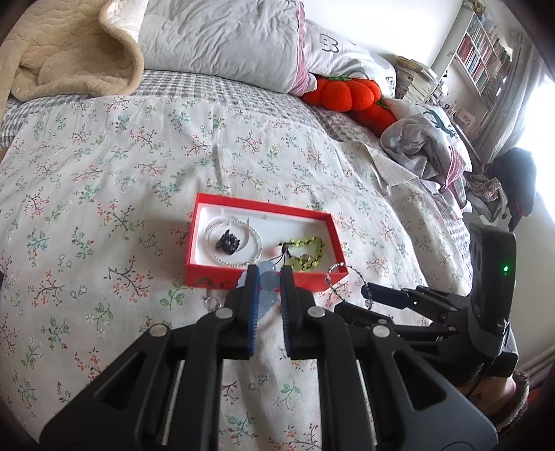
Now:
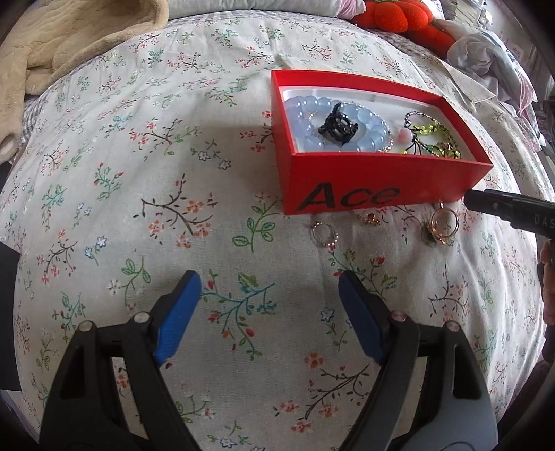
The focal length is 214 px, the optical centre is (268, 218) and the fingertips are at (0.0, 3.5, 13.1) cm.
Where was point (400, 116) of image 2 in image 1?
[280, 231]
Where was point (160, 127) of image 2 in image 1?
[119, 210]
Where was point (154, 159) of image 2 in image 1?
[115, 239]
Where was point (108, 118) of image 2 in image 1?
[80, 183]
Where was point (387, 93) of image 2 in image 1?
[278, 213]
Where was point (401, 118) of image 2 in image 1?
[283, 232]
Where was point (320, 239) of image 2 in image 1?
[209, 307]
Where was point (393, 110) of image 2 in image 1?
[277, 226]
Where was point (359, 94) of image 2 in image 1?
[254, 214]
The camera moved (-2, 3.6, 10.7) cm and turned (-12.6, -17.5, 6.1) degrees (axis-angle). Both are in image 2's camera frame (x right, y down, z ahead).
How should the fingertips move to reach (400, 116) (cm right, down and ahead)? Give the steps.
Match in image 1: (280, 231)
Lens distortion: too large to triangulate
Depth by eye ≈ 13.8 cm
Right of the camera ≈ 11.0 cm
Down from the camera ≈ -8.5 cm
Offset = (right, down, depth) - fingertips = (11.0, -8.5, 13.8) - (0.0, 3.5, 13.1) = (11.0, -12.0, 0.7) cm
If I closed now, would that point be between the fingertips? no
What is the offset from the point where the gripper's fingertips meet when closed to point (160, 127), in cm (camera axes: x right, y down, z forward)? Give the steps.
Match in image 1: (119, 210)
Lens distortion: too large to triangulate
Depth by eye ≈ 17.4 cm
Right of the camera ≈ -10.4 cm
Down from the camera ≈ -8.8 cm
Offset = (right, down, depth) - fingertips = (-10.4, -8.8, 17.4) - (0.0, 3.5, 13.1) = (-10.4, -12.3, 4.3) cm
If I closed now, would that point be between the fingertips? no
